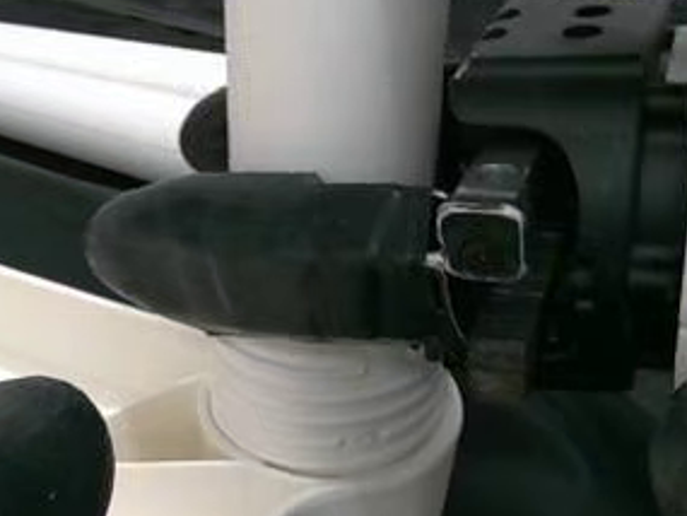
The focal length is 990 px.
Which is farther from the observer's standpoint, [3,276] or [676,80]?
[3,276]

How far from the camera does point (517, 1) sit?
182 millimetres

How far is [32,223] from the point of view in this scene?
32.9cm

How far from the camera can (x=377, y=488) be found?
18.9cm

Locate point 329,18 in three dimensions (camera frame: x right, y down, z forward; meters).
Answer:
(-0.002, -0.037, 0.156)

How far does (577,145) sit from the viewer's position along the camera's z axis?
0.489ft

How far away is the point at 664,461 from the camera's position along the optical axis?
0.321ft

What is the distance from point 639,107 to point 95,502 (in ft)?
0.316

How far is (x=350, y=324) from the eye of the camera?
6.06 inches

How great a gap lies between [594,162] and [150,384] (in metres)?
0.124

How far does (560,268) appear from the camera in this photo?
0.153 m

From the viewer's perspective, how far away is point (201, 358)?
22.2cm

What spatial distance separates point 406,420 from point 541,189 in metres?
0.057

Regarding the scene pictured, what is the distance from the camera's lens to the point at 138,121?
1.191 ft

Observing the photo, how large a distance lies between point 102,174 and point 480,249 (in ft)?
0.865

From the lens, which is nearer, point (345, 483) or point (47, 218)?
point (345, 483)

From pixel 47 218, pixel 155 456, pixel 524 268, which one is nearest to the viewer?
pixel 524 268

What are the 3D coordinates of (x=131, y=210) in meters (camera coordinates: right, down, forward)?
(-0.036, -0.008, 0.165)

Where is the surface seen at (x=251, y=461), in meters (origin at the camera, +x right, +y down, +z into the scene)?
(-0.018, 0.039, 0.188)

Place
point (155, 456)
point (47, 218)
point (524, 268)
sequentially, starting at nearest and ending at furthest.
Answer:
point (524, 268)
point (155, 456)
point (47, 218)

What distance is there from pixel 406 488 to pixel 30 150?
0.839 ft

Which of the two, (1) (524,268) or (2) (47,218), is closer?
(1) (524,268)
